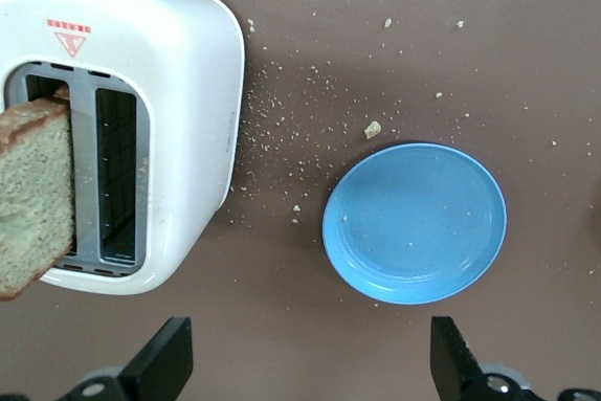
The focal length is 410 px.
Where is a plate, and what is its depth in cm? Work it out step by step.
Location: (415, 219)
Endpoints: (323, 224), (506, 224)
Span in pixels = 506 - 323 = 183 px
Real span ≈ 19.8 cm
Distance from the camera = focal length · real span / span in pixels = 410 · 19.8 / 183 = 44.4 cm
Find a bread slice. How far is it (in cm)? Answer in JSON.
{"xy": [36, 138], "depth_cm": 23.2}
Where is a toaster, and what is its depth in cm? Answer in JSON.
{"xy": [145, 49], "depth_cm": 23.6}
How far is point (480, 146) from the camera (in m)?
0.427
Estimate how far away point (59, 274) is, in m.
0.293
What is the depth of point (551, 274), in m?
0.488
